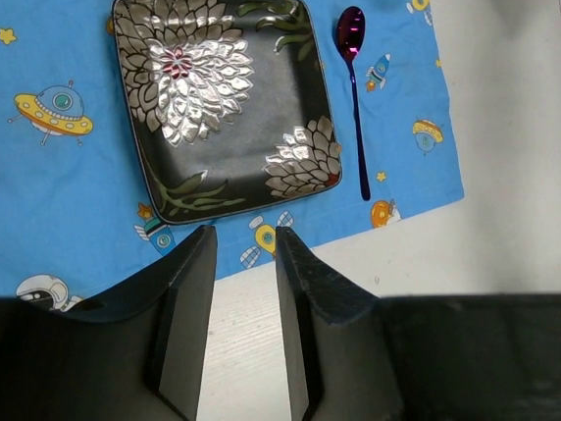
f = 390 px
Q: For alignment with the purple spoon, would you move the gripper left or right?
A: right
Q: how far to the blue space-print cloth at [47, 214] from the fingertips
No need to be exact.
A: around 0.21 meters
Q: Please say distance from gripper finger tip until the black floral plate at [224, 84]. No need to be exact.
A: around 0.24 meters
